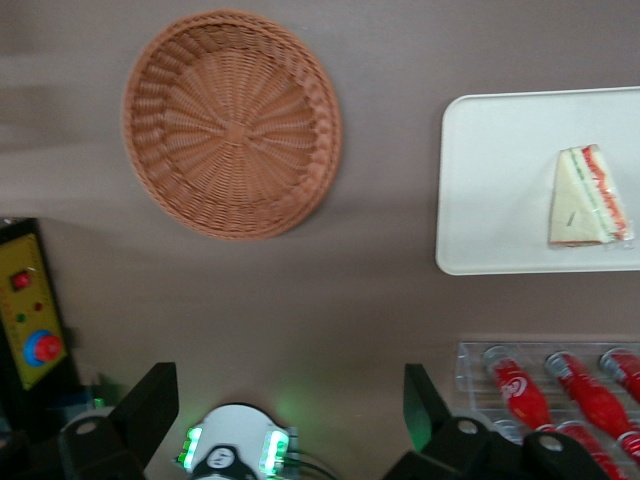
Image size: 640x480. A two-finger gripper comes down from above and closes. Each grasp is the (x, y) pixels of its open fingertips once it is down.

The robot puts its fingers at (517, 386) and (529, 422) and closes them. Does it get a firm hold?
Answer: Yes

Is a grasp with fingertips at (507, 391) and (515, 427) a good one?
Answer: No

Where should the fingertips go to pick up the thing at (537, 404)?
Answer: [[496, 411], [558, 398]]

